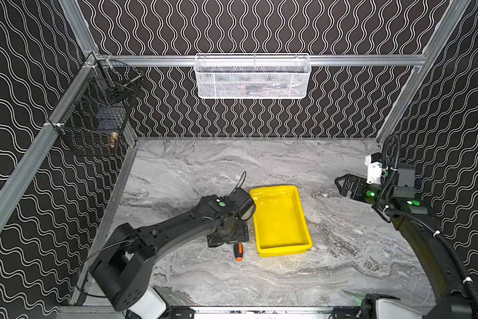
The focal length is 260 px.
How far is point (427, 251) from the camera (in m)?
0.493
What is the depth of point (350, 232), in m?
0.940
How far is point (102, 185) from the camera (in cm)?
102.8
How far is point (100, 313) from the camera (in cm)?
79.0
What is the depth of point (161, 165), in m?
1.134
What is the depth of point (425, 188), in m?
0.969
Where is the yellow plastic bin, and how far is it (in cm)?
(282, 228), 94.7 cm
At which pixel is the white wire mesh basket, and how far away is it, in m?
(242, 70), 0.606 m
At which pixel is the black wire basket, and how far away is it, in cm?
(94, 120), 95.8 cm
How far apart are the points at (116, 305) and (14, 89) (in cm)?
55.5
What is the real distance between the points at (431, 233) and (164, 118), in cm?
105.2
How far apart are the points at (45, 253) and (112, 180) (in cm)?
42.9
